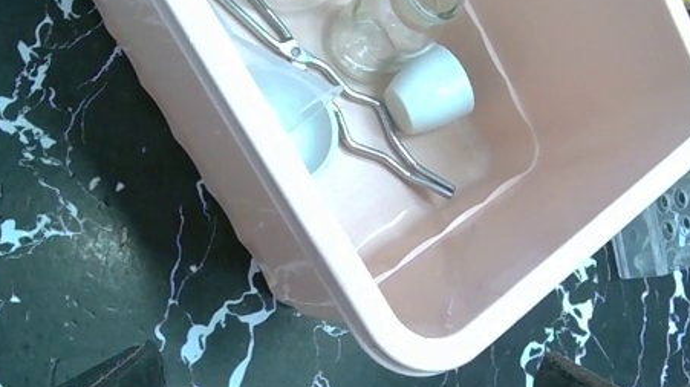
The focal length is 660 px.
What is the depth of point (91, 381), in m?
0.12
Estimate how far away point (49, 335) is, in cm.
30.3
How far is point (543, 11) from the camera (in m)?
0.34
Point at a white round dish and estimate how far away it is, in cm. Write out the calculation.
Position in the image: (430, 87)
Edges: (389, 111), (464, 71)
Size in the image = √((464 - 389)² + (111 - 71)²) = 85 px
True size ≈ 4.6 cm
Distance = focal length × true size / size in the image = 660 × 4.6 / 85 = 35.7 cm
